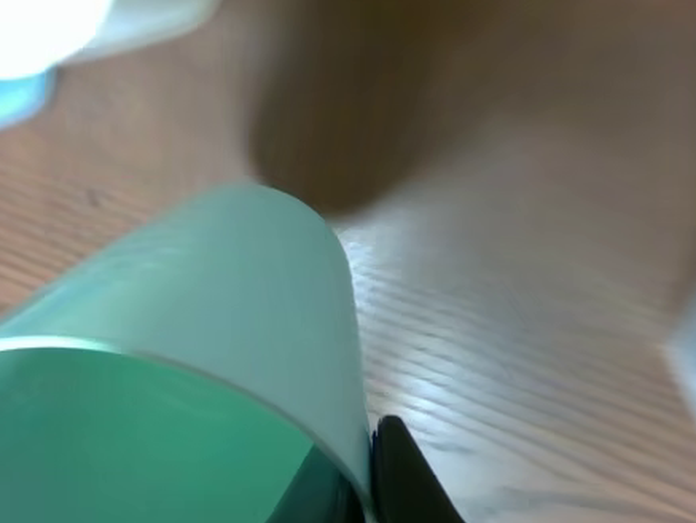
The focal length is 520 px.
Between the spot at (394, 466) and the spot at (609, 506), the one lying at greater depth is the spot at (609, 506).
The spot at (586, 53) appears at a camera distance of sixteen centimetres.
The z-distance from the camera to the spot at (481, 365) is twenty-one centimetres.
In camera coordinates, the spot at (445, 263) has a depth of nineteen centimetres.
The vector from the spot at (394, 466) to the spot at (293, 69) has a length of fourteen centimetres.
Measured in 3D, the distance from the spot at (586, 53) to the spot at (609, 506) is nineteen centimetres.
